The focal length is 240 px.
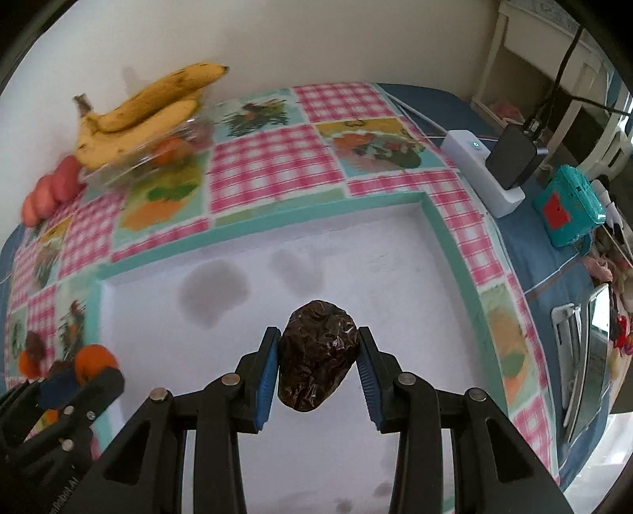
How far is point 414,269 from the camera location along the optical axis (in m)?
0.175

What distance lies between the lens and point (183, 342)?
0.154 m

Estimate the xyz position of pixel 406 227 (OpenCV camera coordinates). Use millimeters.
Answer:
(75, -36, 188)

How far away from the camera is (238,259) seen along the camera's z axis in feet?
0.589

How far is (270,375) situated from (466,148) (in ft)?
0.933

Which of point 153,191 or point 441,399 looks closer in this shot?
point 441,399

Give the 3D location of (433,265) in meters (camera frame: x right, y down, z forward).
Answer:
(0.093, -0.005, 0.175)

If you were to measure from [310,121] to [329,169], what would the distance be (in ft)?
0.346

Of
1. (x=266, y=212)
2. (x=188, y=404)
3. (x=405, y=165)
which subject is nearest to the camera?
(x=188, y=404)

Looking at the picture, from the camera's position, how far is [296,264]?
17.7cm

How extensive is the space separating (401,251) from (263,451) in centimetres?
17.7

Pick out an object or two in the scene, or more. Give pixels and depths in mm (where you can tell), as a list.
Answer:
- orange [93, 361]
- dark wrinkled date [316, 355]: 97 mm
- white power strip [480, 173]: 200 mm
- teal box [567, 206]

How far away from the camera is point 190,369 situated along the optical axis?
0.481 ft

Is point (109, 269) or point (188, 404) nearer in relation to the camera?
point (188, 404)

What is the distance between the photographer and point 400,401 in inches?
2.70

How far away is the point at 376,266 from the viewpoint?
0.176 meters

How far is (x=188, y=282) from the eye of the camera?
172 mm

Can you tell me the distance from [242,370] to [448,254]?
0.506ft
